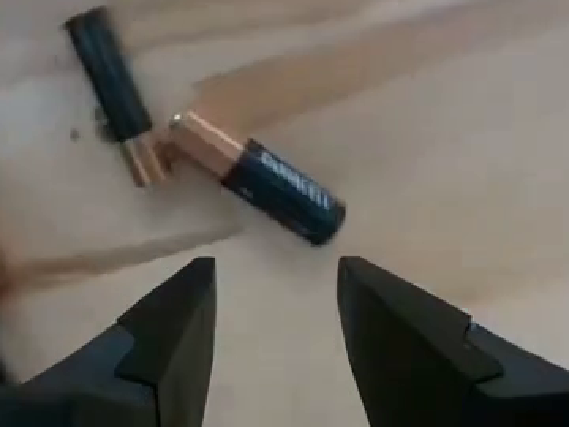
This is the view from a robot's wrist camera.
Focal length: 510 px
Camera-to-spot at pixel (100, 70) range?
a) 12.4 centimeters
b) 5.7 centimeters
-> a) 12.4 centimeters
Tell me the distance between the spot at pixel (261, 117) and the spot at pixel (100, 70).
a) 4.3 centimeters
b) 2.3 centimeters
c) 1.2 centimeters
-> a) 4.3 centimeters
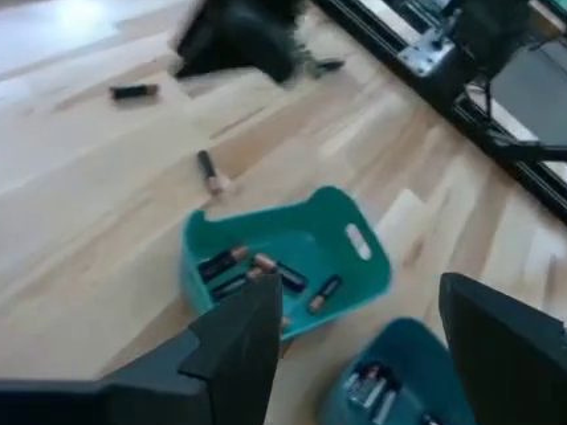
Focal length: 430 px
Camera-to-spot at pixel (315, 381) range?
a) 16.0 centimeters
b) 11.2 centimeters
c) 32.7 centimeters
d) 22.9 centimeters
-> c) 32.7 centimeters
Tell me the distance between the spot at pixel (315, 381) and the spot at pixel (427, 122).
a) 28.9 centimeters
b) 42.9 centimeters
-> b) 42.9 centimeters
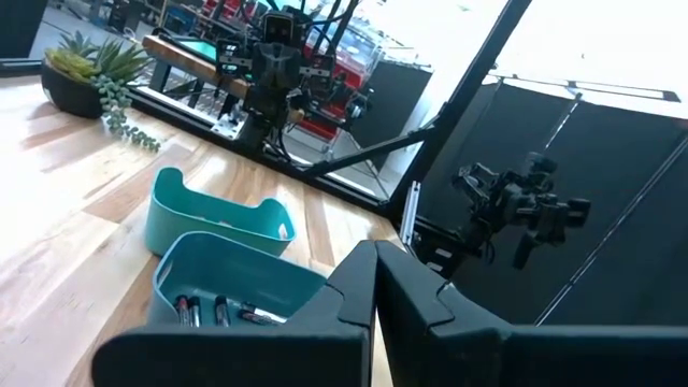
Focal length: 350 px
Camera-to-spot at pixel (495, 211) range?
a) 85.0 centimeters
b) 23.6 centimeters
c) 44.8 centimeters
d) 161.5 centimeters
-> a) 85.0 centimeters
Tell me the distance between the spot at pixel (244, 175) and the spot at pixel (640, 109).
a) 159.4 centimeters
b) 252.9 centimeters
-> b) 252.9 centimeters
